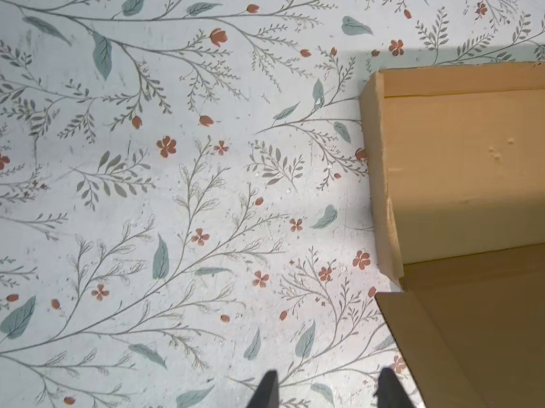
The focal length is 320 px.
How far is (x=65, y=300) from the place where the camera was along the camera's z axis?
11.46 inches

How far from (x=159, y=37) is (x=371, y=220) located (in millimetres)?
246

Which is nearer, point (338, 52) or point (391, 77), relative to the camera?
point (391, 77)

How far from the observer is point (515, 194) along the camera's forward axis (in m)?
0.289

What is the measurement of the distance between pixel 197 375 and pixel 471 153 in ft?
1.043

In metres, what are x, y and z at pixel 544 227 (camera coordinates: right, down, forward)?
(0.278, 0.022, 0.286)

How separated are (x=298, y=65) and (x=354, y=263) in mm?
182

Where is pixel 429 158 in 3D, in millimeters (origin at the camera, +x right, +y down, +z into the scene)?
(154, -42, 294)

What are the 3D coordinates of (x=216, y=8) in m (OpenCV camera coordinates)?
(-0.049, -0.169, 0.310)

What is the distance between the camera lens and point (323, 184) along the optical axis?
29.6cm

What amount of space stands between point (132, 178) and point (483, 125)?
33.5cm

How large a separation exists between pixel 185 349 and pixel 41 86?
23.8cm

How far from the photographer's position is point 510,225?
0.941ft

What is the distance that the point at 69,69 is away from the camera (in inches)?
12.08

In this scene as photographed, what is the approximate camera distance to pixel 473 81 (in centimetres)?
27.7

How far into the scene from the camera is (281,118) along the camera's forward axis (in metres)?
0.301

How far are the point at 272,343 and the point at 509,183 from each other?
0.274 meters

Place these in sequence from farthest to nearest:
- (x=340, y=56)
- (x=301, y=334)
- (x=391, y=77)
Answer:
(x=340, y=56)
(x=301, y=334)
(x=391, y=77)

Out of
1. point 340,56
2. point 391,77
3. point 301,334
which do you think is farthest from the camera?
point 340,56

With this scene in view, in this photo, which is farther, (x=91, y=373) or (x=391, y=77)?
(x=91, y=373)

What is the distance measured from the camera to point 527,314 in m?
0.195

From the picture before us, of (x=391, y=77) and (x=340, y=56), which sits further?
(x=340, y=56)

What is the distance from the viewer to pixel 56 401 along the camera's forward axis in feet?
0.934
